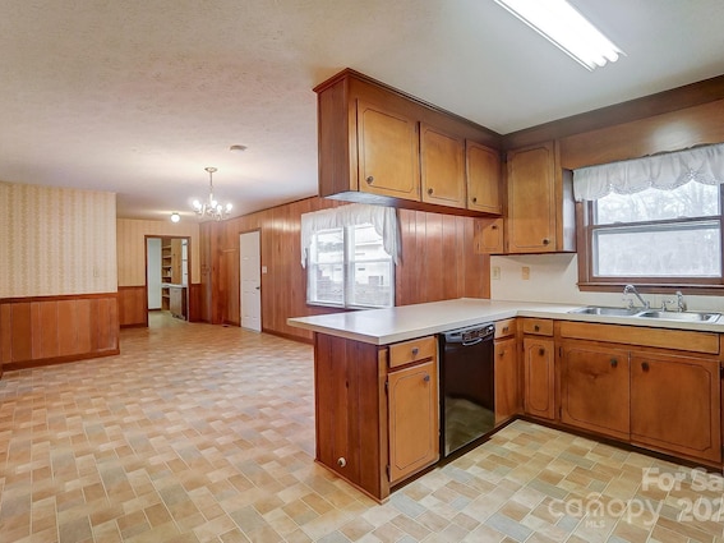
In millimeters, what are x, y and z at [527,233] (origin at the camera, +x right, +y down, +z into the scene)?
(1414, -326, 3296)

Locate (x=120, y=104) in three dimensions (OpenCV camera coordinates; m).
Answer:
(-1.68, -1.16, 2.72)

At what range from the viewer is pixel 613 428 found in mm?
2556

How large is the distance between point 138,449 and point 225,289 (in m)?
6.28

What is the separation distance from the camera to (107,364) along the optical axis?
16.8ft

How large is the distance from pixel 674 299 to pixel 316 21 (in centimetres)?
295

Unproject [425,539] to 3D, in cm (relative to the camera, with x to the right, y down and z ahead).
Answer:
(29, 120, 174)

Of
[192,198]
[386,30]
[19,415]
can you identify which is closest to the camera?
[386,30]

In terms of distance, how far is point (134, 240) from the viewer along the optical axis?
869cm

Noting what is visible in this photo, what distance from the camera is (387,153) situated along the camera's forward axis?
2477 millimetres

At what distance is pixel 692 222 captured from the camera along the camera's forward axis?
8.83 ft

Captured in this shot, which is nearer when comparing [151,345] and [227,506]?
[227,506]

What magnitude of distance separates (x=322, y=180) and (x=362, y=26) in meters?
0.87

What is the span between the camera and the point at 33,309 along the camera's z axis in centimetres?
517

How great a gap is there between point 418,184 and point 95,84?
2149mm

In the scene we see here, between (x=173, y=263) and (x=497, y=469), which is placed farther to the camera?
(x=173, y=263)

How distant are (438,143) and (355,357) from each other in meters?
1.68

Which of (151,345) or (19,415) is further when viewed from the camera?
(151,345)

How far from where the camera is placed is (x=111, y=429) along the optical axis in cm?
301

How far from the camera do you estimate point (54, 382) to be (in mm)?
4378

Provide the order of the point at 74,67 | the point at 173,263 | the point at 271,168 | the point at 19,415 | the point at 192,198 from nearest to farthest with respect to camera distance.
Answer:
the point at 74,67 < the point at 19,415 < the point at 271,168 < the point at 192,198 < the point at 173,263

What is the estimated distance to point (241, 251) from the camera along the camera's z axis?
8.04 metres

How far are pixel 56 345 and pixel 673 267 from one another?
274 inches
